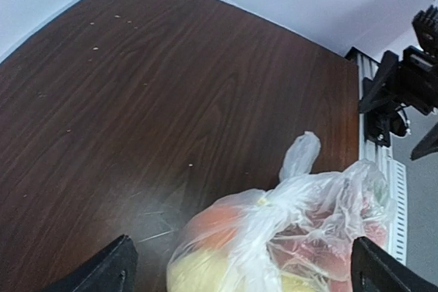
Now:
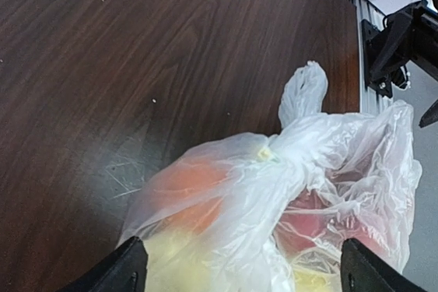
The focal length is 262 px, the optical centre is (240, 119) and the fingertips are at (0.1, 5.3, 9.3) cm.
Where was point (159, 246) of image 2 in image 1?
[200, 254]
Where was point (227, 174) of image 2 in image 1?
[239, 213]
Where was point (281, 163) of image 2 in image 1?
[272, 207]
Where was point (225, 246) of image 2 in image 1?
[235, 251]
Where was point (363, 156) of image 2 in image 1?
[331, 201]
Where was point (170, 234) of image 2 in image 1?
[207, 247]
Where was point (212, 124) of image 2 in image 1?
[234, 182]
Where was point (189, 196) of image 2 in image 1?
[216, 227]
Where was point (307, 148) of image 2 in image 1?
[290, 197]
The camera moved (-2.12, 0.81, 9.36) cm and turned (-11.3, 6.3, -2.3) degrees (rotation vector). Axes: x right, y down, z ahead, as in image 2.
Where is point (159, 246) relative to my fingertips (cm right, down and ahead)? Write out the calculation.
Match in image 1: (200, 254)
Lens distortion: too large to triangulate
Estimated depth ≈ 11.0 cm
Right of the camera ≈ -3.8 cm
Down from the camera ≈ 6.0 cm
Offset = (right, down, depth) − fingertips = (-3.8, 6.0, 11.0) − (0.1, 5.3, 9.3) = (-3.9, 0.7, 1.7) cm
Between the fingers? maybe
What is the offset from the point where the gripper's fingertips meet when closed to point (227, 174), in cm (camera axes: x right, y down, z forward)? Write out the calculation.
Match in image 1: (239, 213)
Lens distortion: small
With the camera's turn undone = (239, 213) rotated by (11.3, -6.3, 2.3) degrees = (208, 158)
Disparity in x = 208 − 227 = -19 px
Pixels from centre = 208 − 240 = -32 px
Depth = (focal length × move right − pixels from centre × move ahead) / disparity = (262 × (-2.12) − (-32) × 9.36) / (-19) = (-555.44 − (-299.52)) / (-19) = -255.92 / (-19) = 13.5 cm
Right of the camera = (x − centre x) × depth / focal length = (227 − 240) × 13.5 / 262 = -0.7 cm
Down from the camera = (y − centre y) × depth / focal length = (174 − 119) × 13.5 / 262 = 2.8 cm
Offset = (right, down, depth) − fingertips = (-0.7, 2.8, 13.5) − (0.1, 5.3, 9.3) = (-0.8, -2.5, 4.2) cm
Between the fingers? no
